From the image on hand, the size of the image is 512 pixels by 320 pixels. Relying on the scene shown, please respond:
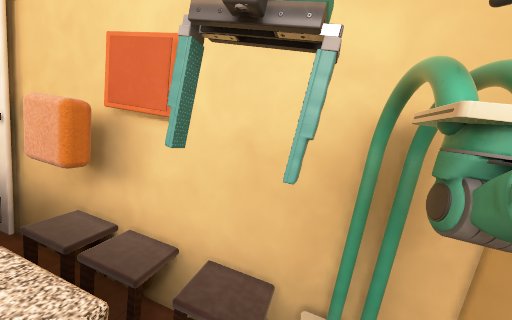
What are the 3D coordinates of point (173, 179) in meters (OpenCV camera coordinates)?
(-0.521, 0.123, 1.289)

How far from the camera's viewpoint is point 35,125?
1147mm

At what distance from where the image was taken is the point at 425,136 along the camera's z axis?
760mm

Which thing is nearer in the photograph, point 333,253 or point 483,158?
point 483,158

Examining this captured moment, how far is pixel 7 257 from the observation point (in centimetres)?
50.6

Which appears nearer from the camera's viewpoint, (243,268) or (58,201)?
(243,268)

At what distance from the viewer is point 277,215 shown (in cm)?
110.3

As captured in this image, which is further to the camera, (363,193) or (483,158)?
(363,193)

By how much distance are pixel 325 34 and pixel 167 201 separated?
1366 mm

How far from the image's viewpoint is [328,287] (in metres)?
1.060

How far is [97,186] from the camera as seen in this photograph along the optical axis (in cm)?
150.8

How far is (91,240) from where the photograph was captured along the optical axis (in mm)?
1314

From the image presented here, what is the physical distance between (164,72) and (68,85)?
3.078 ft

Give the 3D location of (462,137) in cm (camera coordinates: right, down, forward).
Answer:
(35.7, -3.9, 35.3)

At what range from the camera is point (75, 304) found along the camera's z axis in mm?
418

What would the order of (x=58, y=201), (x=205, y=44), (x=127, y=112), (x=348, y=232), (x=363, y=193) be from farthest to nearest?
(x=58, y=201) → (x=127, y=112) → (x=205, y=44) → (x=348, y=232) → (x=363, y=193)

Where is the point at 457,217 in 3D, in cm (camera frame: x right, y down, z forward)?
(34.4, 9.8, 34.8)

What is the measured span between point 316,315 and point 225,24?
1323 mm

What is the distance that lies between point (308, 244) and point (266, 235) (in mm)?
228

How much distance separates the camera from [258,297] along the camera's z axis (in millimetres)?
1052

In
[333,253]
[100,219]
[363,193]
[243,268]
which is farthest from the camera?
[100,219]

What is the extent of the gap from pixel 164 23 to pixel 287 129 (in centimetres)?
95.5

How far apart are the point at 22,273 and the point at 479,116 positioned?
939 mm
